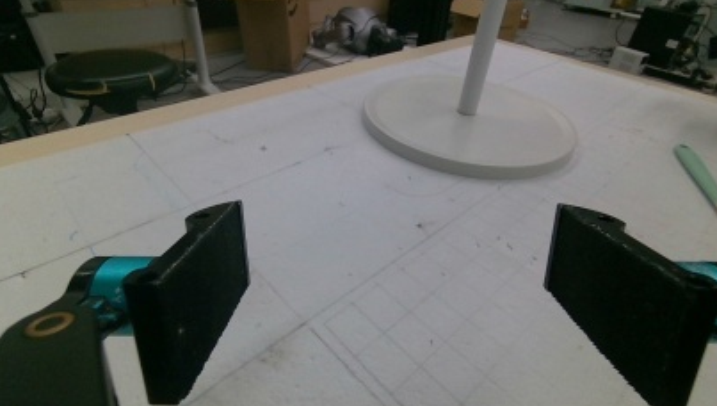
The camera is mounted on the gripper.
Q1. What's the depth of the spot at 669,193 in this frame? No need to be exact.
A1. 310 millimeters

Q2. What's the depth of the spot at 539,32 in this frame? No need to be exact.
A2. 3718 millimeters

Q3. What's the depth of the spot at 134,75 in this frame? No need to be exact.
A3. 987 millimeters

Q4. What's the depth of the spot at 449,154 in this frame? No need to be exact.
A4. 317 millimeters

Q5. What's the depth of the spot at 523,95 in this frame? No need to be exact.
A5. 445 millimeters

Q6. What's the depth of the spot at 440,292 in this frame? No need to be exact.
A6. 209 millimeters

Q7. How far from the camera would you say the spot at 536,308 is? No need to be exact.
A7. 204 millimeters

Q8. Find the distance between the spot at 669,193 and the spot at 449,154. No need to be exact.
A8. 181 millimeters

